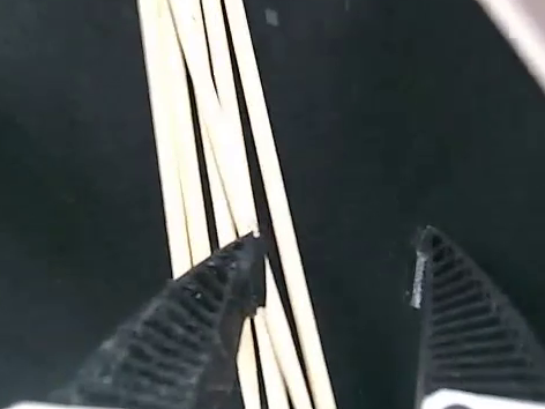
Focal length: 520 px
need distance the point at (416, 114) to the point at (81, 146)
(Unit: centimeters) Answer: 10.5 centimeters.
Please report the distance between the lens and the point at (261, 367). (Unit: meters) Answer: 0.160 meters.
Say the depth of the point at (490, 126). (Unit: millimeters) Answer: 161 millimeters.
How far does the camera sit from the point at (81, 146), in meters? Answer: 0.166 meters.
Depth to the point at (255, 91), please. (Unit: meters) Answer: 0.165 meters.
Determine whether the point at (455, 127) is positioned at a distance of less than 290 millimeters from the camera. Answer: Yes.
